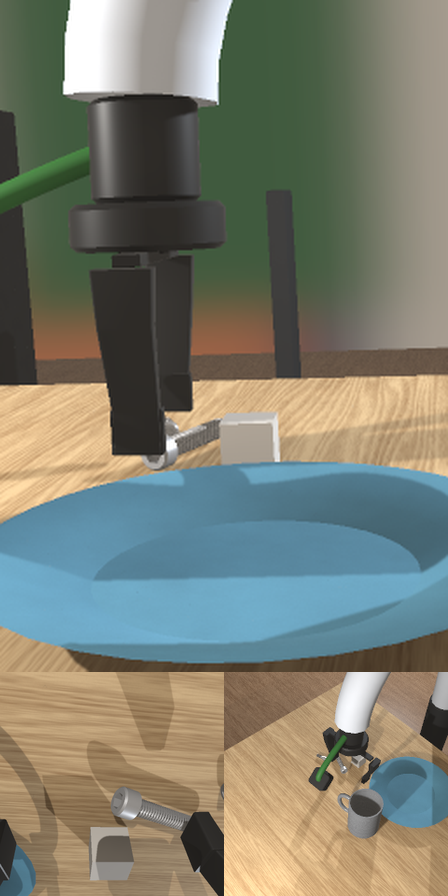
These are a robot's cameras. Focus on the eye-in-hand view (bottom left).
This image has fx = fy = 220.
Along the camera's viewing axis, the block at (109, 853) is 15.2 centimeters out.
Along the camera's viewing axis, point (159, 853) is 20.3 centimeters out.
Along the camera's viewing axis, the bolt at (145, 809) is 13.9 centimeters out.
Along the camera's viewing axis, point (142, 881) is 24.2 centimeters out.
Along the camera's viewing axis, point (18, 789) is 13.2 centimeters out.
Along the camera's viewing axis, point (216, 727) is 11.9 centimeters out.
